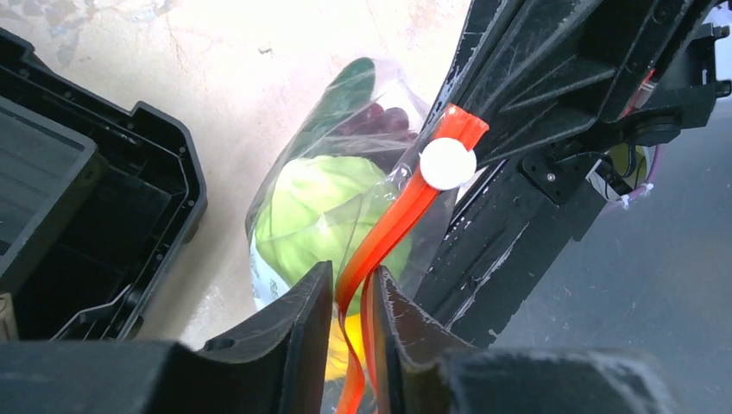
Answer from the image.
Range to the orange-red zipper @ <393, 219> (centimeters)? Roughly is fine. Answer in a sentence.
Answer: The distance from the camera to the orange-red zipper @ <393, 219> is 12 cm.
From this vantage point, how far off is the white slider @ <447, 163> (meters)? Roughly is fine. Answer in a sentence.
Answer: In camera coordinates, the white slider @ <447, 163> has a depth of 0.11 m.
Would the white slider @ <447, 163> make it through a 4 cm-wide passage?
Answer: Yes.
